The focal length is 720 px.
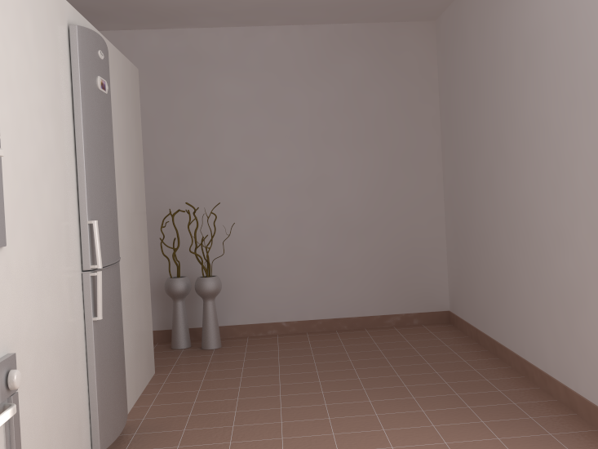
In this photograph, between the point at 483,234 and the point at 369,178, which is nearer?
the point at 483,234

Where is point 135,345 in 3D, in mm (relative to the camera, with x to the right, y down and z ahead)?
(-938, 697, 4256)

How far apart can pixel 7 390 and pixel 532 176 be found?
2.81 m

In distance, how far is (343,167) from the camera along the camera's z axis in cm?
589

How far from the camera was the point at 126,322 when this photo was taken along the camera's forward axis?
4.04 m

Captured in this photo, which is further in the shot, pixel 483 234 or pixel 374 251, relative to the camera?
pixel 374 251

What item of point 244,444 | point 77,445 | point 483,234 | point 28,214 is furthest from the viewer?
point 483,234

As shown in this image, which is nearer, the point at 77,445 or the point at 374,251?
the point at 77,445

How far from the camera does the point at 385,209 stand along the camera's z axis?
5.92m

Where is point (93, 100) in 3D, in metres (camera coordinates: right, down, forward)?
(-0.91, -0.55, 3.25)

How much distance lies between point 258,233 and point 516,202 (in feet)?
7.73

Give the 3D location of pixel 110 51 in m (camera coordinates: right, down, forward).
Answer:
(-1.02, -0.94, 3.94)

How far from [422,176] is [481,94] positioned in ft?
4.30

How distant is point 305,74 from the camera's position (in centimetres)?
585

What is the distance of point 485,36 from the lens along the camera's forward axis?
179 inches

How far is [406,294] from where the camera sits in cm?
595

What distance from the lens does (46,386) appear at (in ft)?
8.59

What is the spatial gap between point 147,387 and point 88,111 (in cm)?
198

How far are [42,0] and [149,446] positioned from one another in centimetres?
200

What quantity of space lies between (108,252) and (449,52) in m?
3.26

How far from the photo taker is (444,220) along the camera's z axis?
19.5 ft

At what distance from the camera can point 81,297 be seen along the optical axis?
314 cm

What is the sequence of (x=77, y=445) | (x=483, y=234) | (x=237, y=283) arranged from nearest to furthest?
(x=77, y=445)
(x=483, y=234)
(x=237, y=283)
